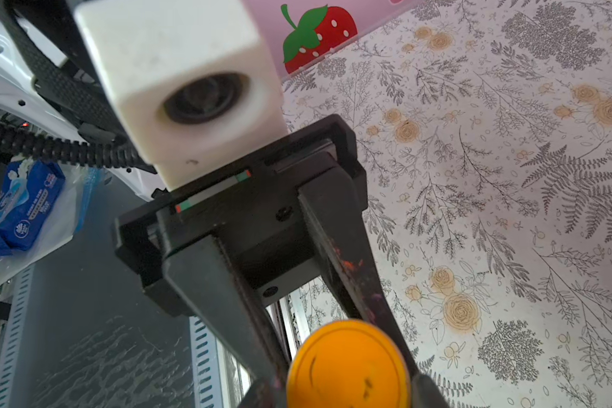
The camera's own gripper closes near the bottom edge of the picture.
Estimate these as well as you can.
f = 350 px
the orange lid depth from viewpoint = 0.084 m
